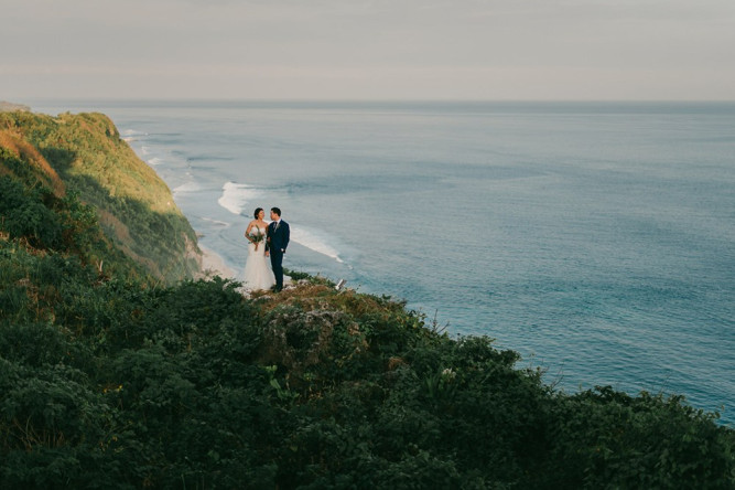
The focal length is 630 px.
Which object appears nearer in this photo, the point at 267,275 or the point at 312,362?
the point at 312,362

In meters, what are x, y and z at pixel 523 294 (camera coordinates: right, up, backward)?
(12.30, -3.85, -49.34)

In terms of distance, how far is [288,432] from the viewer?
9375 mm

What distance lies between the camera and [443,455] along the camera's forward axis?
9125 mm

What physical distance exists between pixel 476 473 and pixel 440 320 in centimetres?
3499

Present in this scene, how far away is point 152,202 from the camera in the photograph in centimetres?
4622

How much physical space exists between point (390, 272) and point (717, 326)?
2537cm

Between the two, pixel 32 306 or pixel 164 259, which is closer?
pixel 32 306

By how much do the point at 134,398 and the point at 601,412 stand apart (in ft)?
23.8

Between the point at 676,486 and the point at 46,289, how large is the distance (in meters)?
12.2

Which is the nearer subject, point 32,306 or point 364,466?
point 364,466

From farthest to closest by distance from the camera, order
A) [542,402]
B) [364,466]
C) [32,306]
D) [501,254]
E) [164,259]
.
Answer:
1. [501,254]
2. [164,259]
3. [32,306]
4. [542,402]
5. [364,466]

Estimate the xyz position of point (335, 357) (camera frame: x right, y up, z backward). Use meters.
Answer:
(-0.60, -2.11, -11.84)

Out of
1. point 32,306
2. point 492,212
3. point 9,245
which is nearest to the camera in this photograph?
point 32,306

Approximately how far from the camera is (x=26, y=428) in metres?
8.07

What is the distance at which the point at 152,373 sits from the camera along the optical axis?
10.1 metres

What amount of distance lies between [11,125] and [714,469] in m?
46.4

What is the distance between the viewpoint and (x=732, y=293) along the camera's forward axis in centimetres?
4800

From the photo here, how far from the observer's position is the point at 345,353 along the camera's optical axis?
39.1 feet

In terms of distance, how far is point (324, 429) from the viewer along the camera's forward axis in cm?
916

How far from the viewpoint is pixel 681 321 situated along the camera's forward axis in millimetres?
42656

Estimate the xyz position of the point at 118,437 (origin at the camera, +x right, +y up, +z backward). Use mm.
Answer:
(-3294, -2544, -8305)

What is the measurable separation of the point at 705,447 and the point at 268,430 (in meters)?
5.99
